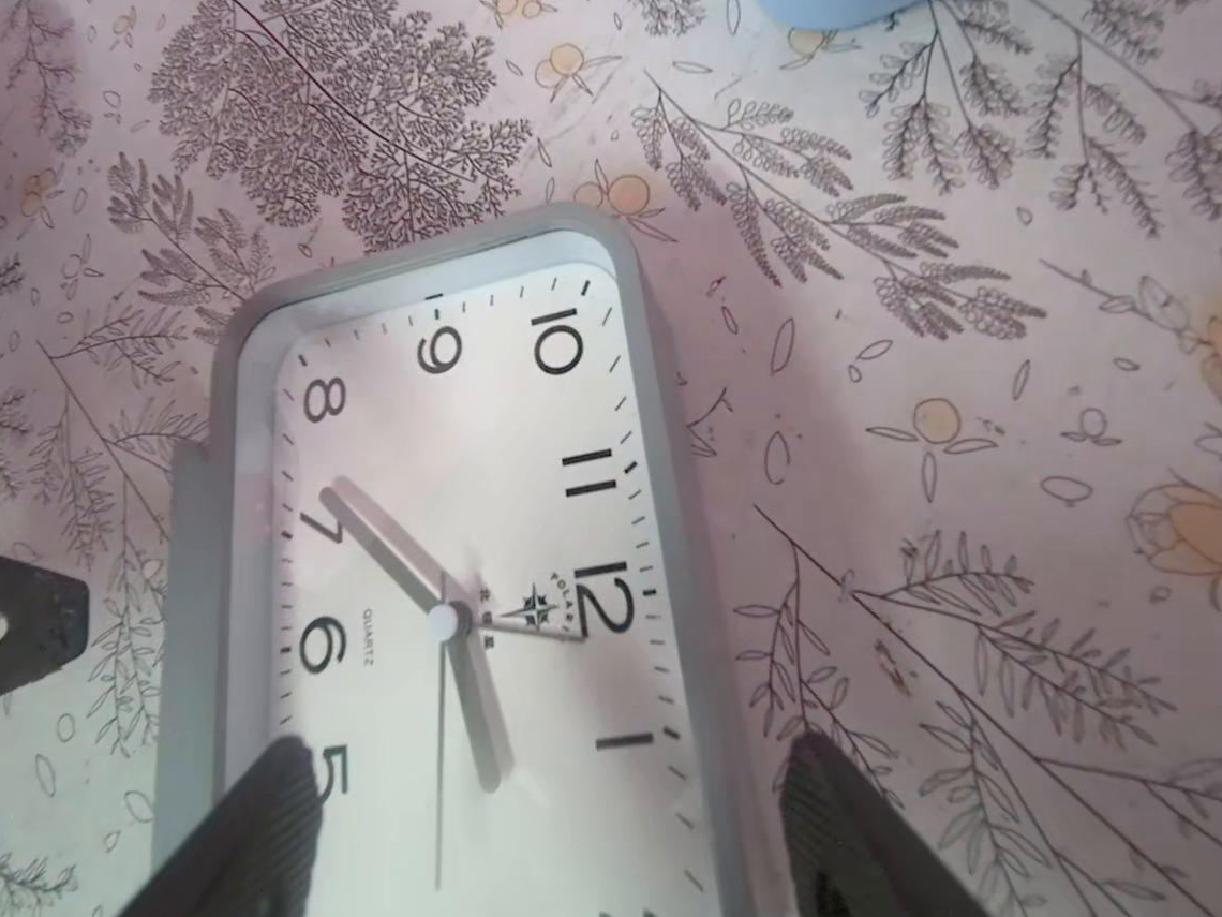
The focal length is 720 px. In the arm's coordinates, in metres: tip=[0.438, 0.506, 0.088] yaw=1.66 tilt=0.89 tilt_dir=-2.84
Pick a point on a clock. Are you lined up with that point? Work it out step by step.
Clock: pixel (445, 604)
Where the gripper would land, going straight down: (614, 761)
Error right in the picture ≈ -0.033 m
Error up in the picture ≈ 0.026 m
Picture right, in the arm's axes = (cos(yaw), sin(yaw)) = (cos(1.66), sin(1.66)) = (-0.089, 0.996)
Picture up, in the arm's axes = (-sin(yaw), cos(yaw)) = (-0.996, -0.089)
Move = error right × picture right + error up × picture up = -0.033 × (-0.089, 0.996) + 0.026 × (-0.996, -0.089) = (-0.023, -0.035) m
Goal = tip + move = (0.438, 0.506) + (-0.023, -0.035) = (0.415, 0.471) m
Distance to move = √((-0.023)² + (-0.035)²) = 0.042 m
Lined up (within 0.02 m)? 0.042 ≥ 0.02, so no
